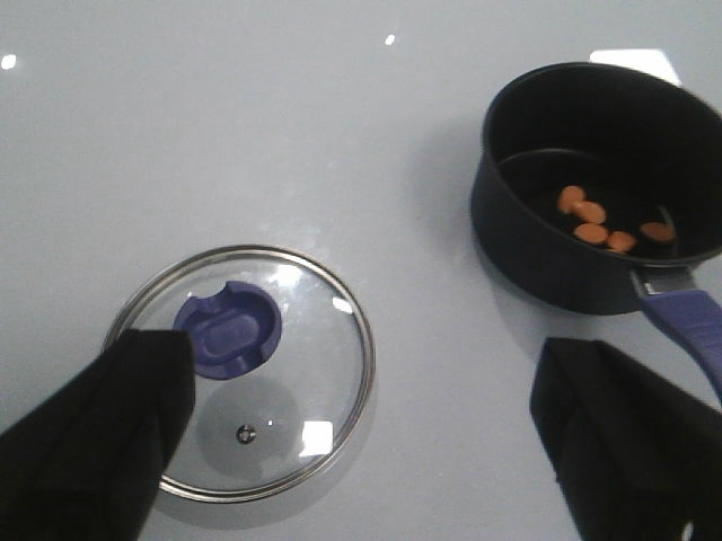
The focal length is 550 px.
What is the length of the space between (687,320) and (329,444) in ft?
0.69

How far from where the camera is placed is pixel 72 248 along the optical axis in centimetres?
40.8

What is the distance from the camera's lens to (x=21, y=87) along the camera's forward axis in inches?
19.64

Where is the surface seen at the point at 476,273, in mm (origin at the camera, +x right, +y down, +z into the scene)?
(83, 20, 402)

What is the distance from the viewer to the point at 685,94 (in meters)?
0.37

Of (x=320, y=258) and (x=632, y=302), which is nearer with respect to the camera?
(x=632, y=302)

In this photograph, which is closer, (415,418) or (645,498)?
(645,498)

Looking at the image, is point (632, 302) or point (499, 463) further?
point (632, 302)

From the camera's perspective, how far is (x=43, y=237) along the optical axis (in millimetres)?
413

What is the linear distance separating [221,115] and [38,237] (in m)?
0.17

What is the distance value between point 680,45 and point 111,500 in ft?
2.08

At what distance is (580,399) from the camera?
0.09 meters

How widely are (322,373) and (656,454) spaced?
296 mm

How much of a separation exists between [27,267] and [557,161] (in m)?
0.41

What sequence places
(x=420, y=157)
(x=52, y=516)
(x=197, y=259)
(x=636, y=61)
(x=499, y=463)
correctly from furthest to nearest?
(x=636, y=61), (x=420, y=157), (x=197, y=259), (x=499, y=463), (x=52, y=516)

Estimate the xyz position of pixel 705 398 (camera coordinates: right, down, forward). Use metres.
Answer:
(0.217, 0.097, 0.353)

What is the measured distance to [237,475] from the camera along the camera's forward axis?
0.32 meters

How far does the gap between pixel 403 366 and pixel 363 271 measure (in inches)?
3.02

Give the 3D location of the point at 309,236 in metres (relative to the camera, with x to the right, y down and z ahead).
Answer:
(-0.040, -0.007, 0.418)

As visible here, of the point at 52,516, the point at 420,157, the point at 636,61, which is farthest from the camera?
the point at 636,61

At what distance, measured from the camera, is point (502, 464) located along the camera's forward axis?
1.085 feet

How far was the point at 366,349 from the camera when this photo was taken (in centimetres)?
36.5

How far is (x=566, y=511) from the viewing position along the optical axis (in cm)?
31.8
